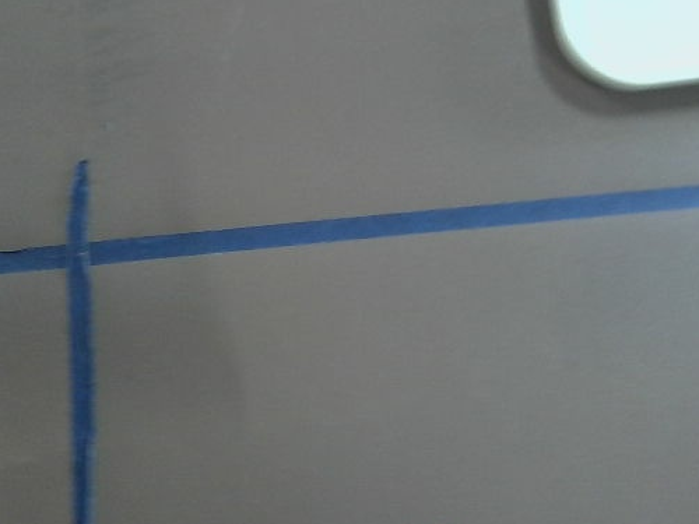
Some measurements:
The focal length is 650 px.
**Question:** Work out how far the spot at pixel (695, 220) is from the camera's viewpoint. (in meters) Tell me briefly.
**Answer:** Maybe 0.290 m.

**Question:** Quick one: depth of the spot at pixel (7, 331) (meters)? Tell me briefly.
**Answer:** The spot at pixel (7, 331) sits about 0.270 m away.

**Question:** How far away does the spot at pixel (77, 475) sit from the point where this was shot (meters)? Tell me briefly.
**Answer:** 0.263 m from the camera.

**Question:** Distance from camera to the spot at pixel (327, 39): does it exceed 0.7 m? (yes/no)
**Answer:** No.

**Question:** Could you work out the distance between the spot at pixel (77, 475) and the spot at pixel (568, 38) (meters)? Tell me briefly.
**Answer:** About 0.284 m.

**Question:** Depth estimate for the spot at pixel (568, 38), please. (in meters) Tell me briefly.
**Answer:** Maybe 0.297 m.

**Question:** Are the camera and the spot at pixel (239, 113) separated by more than 0.6 m? (yes/no)
**Answer:** No.

